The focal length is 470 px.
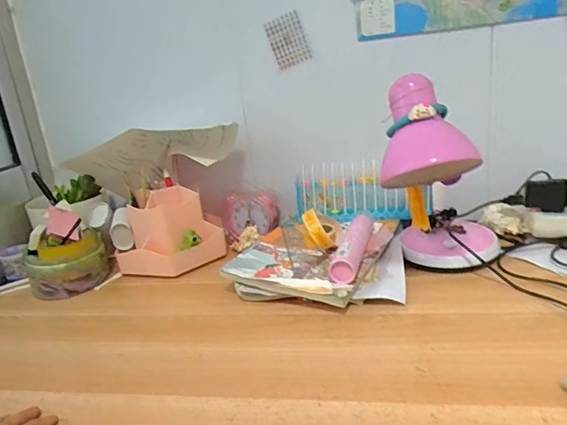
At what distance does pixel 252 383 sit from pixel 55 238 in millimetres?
423

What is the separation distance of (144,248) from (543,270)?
23.17 inches

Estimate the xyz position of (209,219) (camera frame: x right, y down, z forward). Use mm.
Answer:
(-138, 12, 863)

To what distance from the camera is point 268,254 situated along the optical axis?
0.692 meters

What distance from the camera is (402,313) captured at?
56.7cm

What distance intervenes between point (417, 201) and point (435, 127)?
0.134 meters

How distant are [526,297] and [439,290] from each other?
0.328ft

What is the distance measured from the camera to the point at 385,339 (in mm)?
521

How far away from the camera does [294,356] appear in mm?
511

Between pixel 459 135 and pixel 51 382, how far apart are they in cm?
54.0

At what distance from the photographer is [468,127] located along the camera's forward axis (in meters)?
0.782

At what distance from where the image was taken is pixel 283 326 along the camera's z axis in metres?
0.570

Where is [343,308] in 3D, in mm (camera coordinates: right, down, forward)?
(75, 120, 584)

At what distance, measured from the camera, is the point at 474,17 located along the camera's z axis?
0.704m

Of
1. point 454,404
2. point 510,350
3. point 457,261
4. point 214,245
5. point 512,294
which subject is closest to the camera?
point 454,404

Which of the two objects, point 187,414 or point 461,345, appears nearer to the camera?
point 187,414

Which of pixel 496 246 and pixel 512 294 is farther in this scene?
pixel 496 246

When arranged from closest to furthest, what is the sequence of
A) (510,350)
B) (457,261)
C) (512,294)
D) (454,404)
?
(454,404), (510,350), (512,294), (457,261)

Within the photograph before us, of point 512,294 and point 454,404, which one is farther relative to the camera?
point 512,294

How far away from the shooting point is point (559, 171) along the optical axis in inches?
29.62

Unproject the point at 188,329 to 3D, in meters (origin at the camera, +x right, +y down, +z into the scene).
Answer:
(-0.120, 0.148, 0.591)

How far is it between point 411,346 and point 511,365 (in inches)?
3.83

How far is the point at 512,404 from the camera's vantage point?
41.1 centimetres
